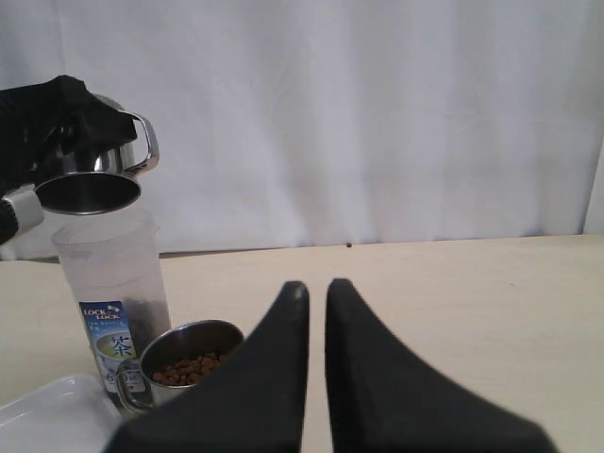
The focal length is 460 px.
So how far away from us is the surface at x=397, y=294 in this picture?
578 mm
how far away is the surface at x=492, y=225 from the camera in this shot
698 mm
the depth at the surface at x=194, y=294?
614 mm
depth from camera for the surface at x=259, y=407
60 mm
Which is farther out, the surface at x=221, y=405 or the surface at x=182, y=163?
The surface at x=182, y=163
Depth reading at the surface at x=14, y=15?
606 mm
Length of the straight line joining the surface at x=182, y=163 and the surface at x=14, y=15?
280 mm
